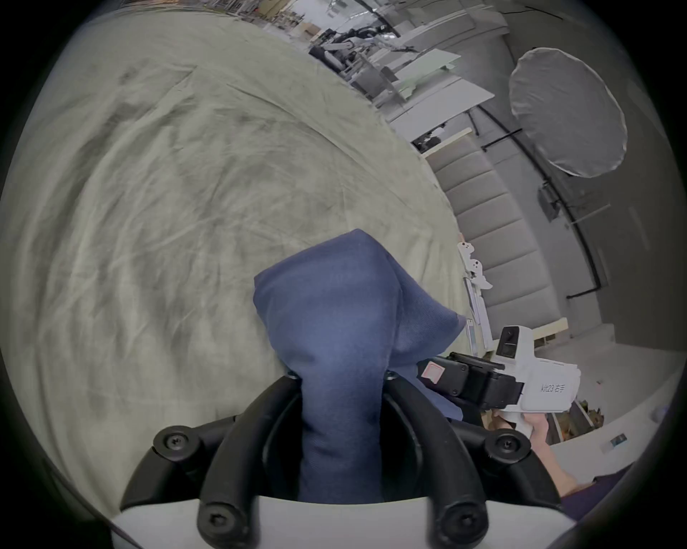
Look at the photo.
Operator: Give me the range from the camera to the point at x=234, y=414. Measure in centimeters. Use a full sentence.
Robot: The point at x=234, y=414 appears at a camera distance of 7.3 centimeters.
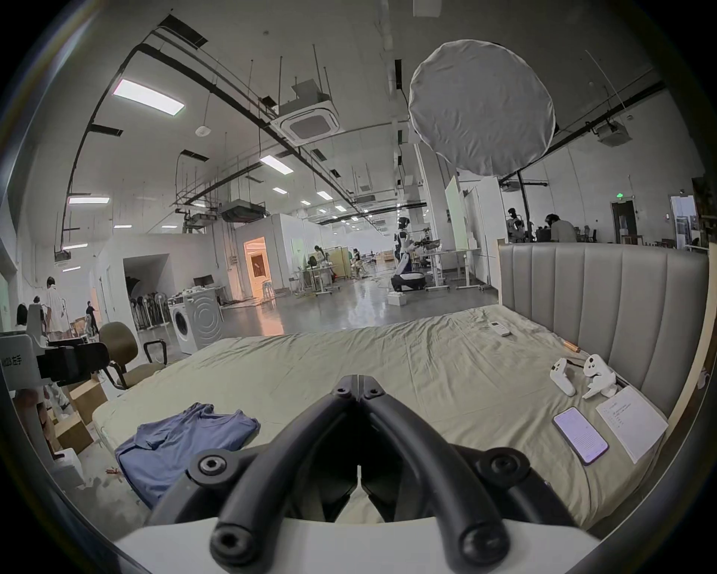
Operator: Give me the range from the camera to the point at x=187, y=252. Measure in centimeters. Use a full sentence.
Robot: The point at x=187, y=252 appears at a camera distance of 585.2 centimeters.
